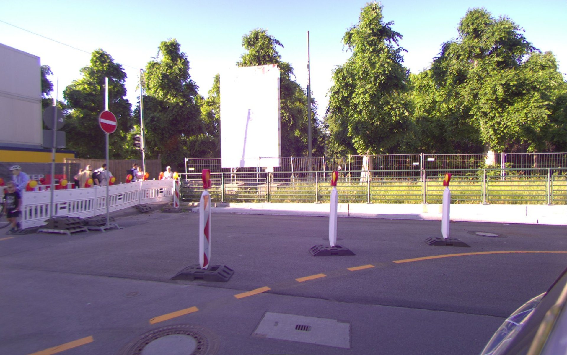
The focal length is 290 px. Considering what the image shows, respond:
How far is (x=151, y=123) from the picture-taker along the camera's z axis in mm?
18583

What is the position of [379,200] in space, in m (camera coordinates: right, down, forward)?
(3.97, 1.02, 11.71)

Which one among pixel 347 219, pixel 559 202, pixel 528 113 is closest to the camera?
pixel 347 219

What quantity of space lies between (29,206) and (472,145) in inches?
1749

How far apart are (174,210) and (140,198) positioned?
1481 millimetres

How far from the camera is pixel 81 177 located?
37.1 ft

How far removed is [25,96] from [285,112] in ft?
53.6

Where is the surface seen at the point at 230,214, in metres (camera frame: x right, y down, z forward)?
(-1.80, 1.42, 10.68)

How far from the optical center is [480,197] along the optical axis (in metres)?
10.5

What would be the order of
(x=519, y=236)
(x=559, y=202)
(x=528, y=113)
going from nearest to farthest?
(x=519, y=236) < (x=559, y=202) < (x=528, y=113)

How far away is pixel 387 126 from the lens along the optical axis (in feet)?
57.4

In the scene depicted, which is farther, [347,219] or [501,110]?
[501,110]

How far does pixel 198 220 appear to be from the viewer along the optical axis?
9.40 m

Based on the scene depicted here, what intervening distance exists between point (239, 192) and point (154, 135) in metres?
9.60

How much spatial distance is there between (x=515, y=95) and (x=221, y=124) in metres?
15.2

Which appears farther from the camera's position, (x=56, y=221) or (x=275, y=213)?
(x=275, y=213)

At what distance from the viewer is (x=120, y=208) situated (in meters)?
11.2

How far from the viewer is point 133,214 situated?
1082 cm

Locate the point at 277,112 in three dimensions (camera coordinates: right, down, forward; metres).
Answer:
(-0.10, -2.97, 14.64)

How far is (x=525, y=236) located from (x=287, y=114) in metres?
12.8

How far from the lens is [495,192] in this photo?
34.9ft

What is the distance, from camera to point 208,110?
26.7 metres
